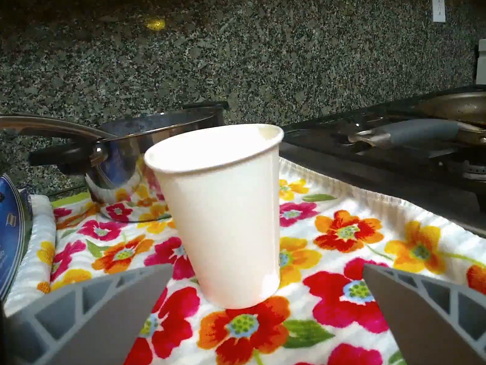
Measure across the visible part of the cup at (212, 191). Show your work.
True span: about 12.0 cm
Edge pixels: (209, 301), (214, 127)
Apparent span = sqrt((214 - 209)^2 + (301 - 127)^2) = 174 px
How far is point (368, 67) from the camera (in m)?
0.777
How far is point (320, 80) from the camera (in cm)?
71.5
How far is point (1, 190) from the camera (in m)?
0.261
